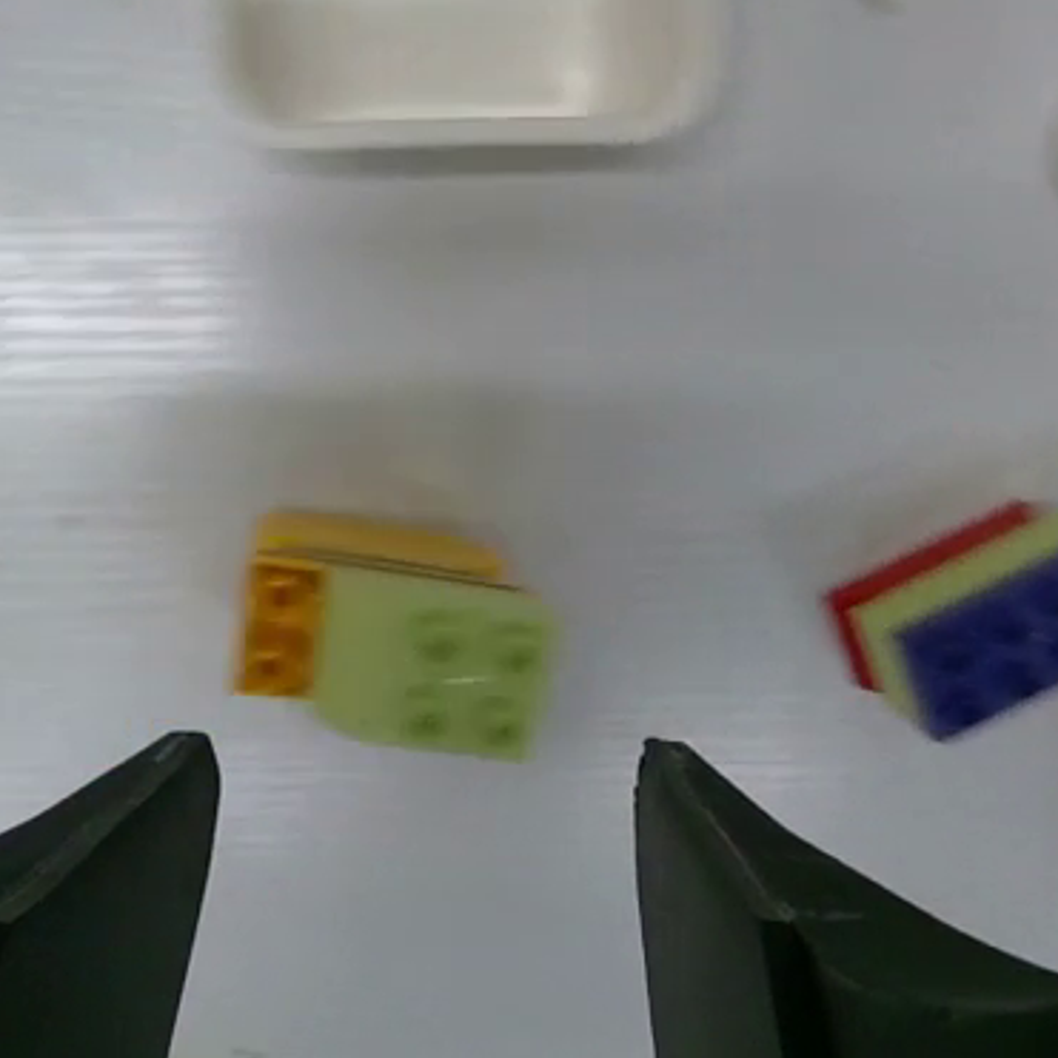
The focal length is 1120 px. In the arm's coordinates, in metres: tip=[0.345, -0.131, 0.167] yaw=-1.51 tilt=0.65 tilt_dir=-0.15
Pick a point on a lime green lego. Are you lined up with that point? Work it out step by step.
Lime green lego: pixel (429, 663)
Spot straight below the gripper: (358, 620)
Offset right in the image ~ 0.014 m
Offset up in the image ~ -0.008 m
Image right, in the arm's axes = (cos(yaw), sin(yaw)) = (cos(-1.51), sin(-1.51)) = (0.061, -0.998)
Image up, in the arm's axes = (-sin(yaw), cos(yaw)) = (0.998, 0.061)
Move = offset right * image right + offset up * image up = 0.014 * (0.061, -0.998) + (-0.008) * (0.998, 0.061) = (-0.007, -0.014) m
New position = tip + move = (0.345, -0.131) + (-0.007, -0.014) = (0.338, -0.145) m
Length of the move = sqrt((-0.007)**2 + (-0.014)**2) = 0.016 m
Lined up (within 0.02 m)? 0.016 < 0.02, so yes
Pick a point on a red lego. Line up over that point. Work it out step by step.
Red lego: pixel (1010, 514)
Spot straight below the gripper: (358, 620)
Offset right in the image ~ 0.188 m
Offset up in the image ~ 0.012 m
Image right, in the arm's axes = (cos(yaw), sin(yaw)) = (cos(-1.51), sin(-1.51)) = (0.061, -0.998)
Image up, in the arm's axes = (-sin(yaw), cos(yaw)) = (0.998, 0.061)
Move = offset right * image right + offset up * image up = 0.188 * (0.061, -0.998) + 0.012 * (0.998, 0.061) = (0.023, -0.187) m
New position = tip + move = (0.345, -0.131) + (0.023, -0.187) = (0.368, -0.318) m
Length of the move = sqrt(0.023**2 + (-0.187)**2) = 0.188 m
Already lined up (within 0.02 m)? 0.188 >= 0.02, so no
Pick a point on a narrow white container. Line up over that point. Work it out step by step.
Narrow white container: pixel (352, 44)
Spot straight below the gripper: (358, 620)
Offset right in the image ~ 0.005 m
Offset up in the image ~ 0.124 m
Image right, in the arm's axes = (cos(yaw), sin(yaw)) = (cos(-1.51), sin(-1.51)) = (0.061, -0.998)
Image up, in the arm's axes = (-sin(yaw), cos(yaw)) = (0.998, 0.061)
Move = offset right * image right + offset up * image up = 0.005 * (0.061, -0.998) + 0.124 * (0.998, 0.061) = (0.124, 0.003) m
New position = tip + move = (0.345, -0.131) + (0.124, 0.003) = (0.469, -0.128) m
Length of the move = sqrt(0.124**2 + 0.003**2) = 0.124 m
Already lined up (within 0.02 m)? 0.124 >= 0.02, so no
